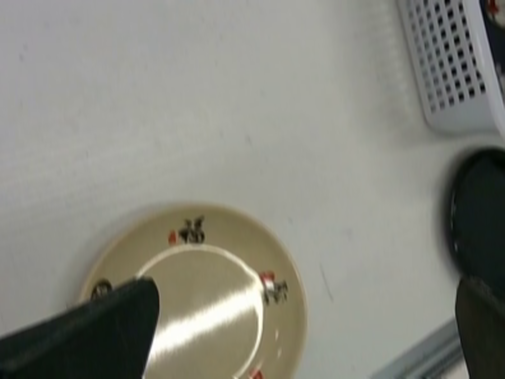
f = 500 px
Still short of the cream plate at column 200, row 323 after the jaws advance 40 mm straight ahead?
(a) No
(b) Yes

b

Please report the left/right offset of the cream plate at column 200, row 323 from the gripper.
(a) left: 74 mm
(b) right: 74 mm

a

